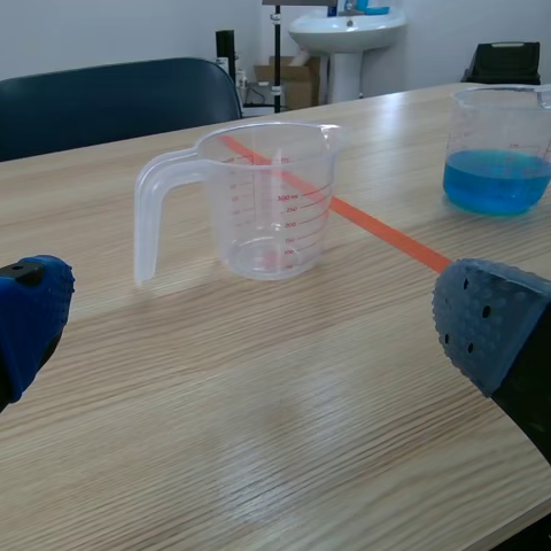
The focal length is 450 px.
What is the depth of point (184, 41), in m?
2.140
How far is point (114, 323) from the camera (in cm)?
28.0
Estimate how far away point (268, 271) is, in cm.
30.4
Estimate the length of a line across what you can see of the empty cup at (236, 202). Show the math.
Physical size ≈ 10.8 cm
Opposite edges: (236, 123), (236, 274)
Apparent size = 274 − 123 = 151 px
